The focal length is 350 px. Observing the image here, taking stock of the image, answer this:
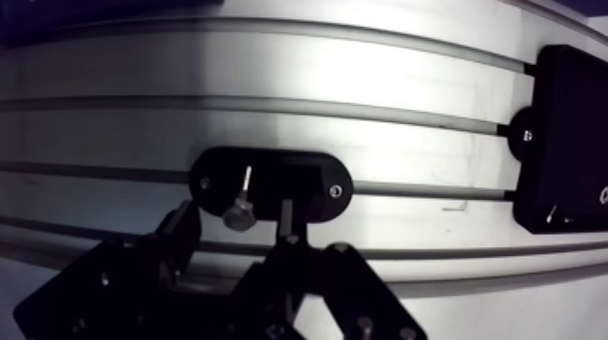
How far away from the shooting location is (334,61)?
0.672 ft

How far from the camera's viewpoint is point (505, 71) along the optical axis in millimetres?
210

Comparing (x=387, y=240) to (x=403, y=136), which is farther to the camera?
(x=387, y=240)

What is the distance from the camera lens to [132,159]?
21.6cm

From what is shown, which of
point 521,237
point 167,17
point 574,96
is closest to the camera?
point 167,17

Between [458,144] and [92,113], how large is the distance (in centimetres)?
25.5

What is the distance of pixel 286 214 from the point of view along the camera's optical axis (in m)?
0.15

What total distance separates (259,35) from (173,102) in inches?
2.76

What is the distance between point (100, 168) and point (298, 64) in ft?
0.51

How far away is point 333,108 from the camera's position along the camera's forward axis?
0.714ft

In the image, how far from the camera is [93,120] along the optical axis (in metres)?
0.21

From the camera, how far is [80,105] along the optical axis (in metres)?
0.21

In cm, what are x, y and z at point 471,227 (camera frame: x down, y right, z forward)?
(3.7, 13.2, 24.2)

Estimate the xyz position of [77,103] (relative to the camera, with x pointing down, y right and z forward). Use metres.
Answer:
(-0.054, -0.159, 0.206)

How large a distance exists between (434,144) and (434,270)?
0.333ft

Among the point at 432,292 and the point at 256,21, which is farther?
the point at 432,292

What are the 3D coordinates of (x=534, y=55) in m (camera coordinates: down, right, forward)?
(-0.094, 0.177, 0.206)

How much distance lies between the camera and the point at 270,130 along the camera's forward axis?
216 millimetres

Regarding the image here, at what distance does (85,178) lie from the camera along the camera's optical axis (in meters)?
0.22

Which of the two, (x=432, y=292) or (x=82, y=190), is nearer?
(x=82, y=190)

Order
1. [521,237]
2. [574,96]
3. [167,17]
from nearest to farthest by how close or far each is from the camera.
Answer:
[167,17] < [574,96] < [521,237]

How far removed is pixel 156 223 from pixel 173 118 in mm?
76

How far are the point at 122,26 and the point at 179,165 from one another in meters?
0.10
